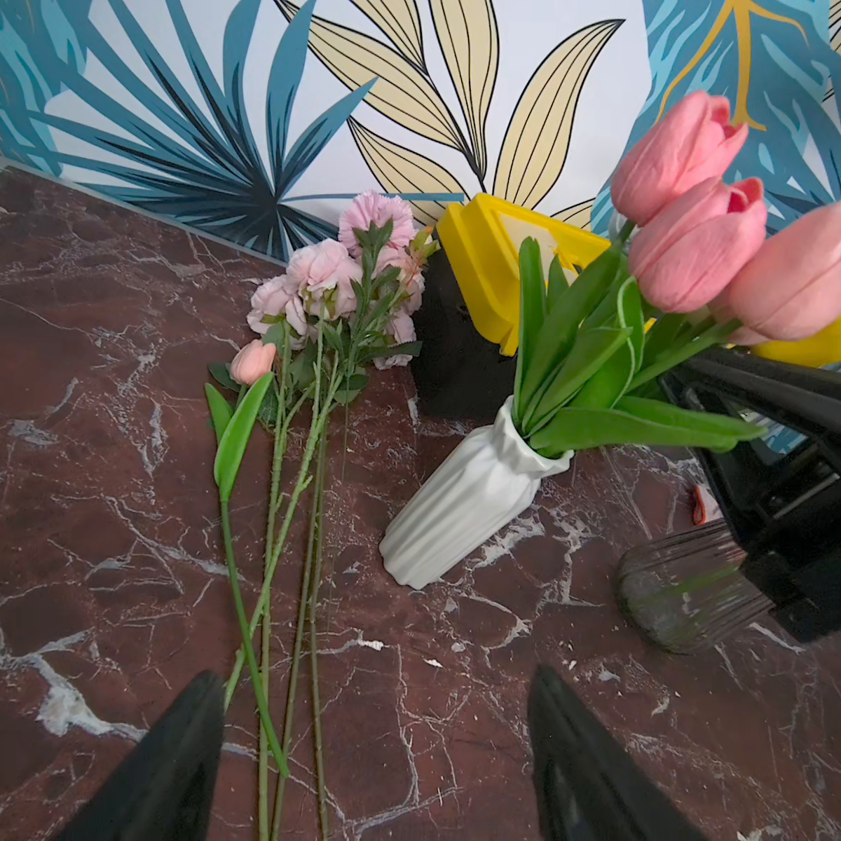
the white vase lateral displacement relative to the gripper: 6.9 centimetres to the right
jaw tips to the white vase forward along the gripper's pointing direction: 19.2 centimetres
